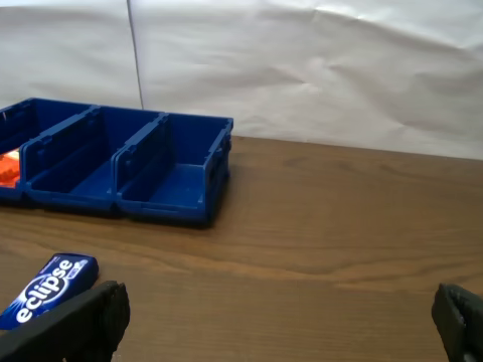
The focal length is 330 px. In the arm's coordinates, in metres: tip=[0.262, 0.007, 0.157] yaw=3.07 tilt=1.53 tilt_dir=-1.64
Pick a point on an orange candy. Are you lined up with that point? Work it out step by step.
Orange candy: pixel (0, 165)
Spot straight below the gripper: below the picture
Error right in the picture ≈ -0.324 m
Error up in the picture ≈ 0.256 m
Picture right, in the arm's axes = (cos(yaw), sin(yaw)) = (cos(3.07), sin(3.07)) = (-0.997, 0.072)
Picture up, in the arm's axes = (-sin(yaw), cos(yaw)) = (-0.072, -0.997)
Move = error right * picture right + error up * picture up = -0.324 * (-0.997, 0.072) + 0.256 * (-0.072, -0.997) = (0.305, -0.279) m
New position = tip + move = (0.262, 0.007) + (0.305, -0.279) = (0.567, -0.272) m
Length of the move = sqrt(0.305^2 + (-0.279)^2) = 0.413 m
Lined up (within 0.02 m)? 0.413 >= 0.02, so no
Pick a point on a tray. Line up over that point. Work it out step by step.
Tray: pixel (115, 165)
Spot straight below the gripper: below the picture
Error right in the picture ≈ -0.175 m
Error up in the picture ≈ 0.230 m
Picture right, in the arm's axes = (cos(yaw), sin(yaw)) = (cos(3.07), sin(3.07)) = (-0.997, 0.072)
Picture up, in the arm's axes = (-sin(yaw), cos(yaw)) = (-0.072, -0.997)
Move = error right * picture right + error up * picture up = -0.175 * (-0.997, 0.072) + 0.230 * (-0.072, -0.997) = (0.158, -0.242) m
New position = tip + move = (0.262, 0.007) + (0.158, -0.242) = (0.420, -0.235) m
Length of the move = sqrt(0.158^2 + (-0.242)^2) = 0.289 m
Lined up already (within 0.02 m)? 0.289 >= 0.02, so no
